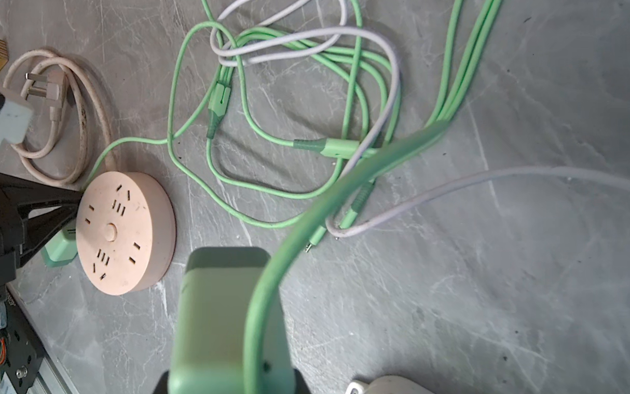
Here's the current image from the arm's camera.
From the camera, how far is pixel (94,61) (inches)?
12.6 inches
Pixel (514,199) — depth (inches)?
8.3 inches
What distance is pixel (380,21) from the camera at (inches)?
9.1 inches
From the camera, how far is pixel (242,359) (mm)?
67 millimetres
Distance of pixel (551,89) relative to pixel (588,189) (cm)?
4.8 centimetres
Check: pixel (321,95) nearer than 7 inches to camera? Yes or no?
No
